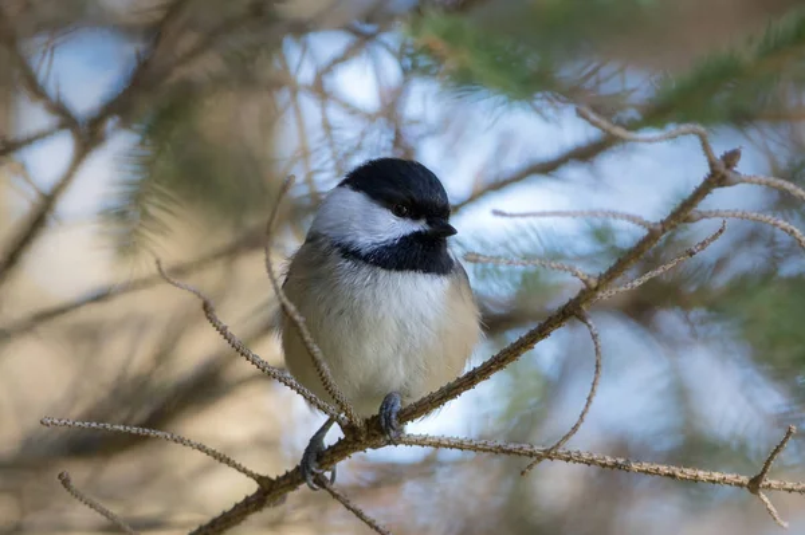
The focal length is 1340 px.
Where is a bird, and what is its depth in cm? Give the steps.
Location: (380, 296)
Edges: (332, 479), (396, 160)
Apparent span = sqrt((396 - 332)**2 + (479 - 160)**2) = 325 px
Real span ~ 9.3 cm
Depth = focal length * real span / apparent span = 1340 * 9.3 / 325 = 38.3 cm
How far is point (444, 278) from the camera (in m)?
0.387
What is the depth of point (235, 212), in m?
0.452
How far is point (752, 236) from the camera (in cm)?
41.2
